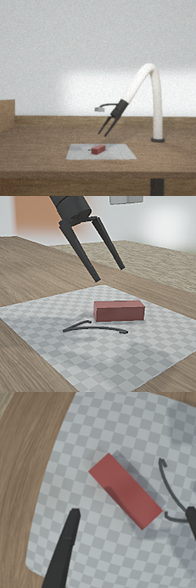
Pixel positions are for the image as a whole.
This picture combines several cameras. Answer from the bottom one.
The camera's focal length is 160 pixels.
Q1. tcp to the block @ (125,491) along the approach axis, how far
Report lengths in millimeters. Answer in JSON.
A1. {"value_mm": 56}

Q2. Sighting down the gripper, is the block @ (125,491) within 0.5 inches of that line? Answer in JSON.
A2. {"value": false}

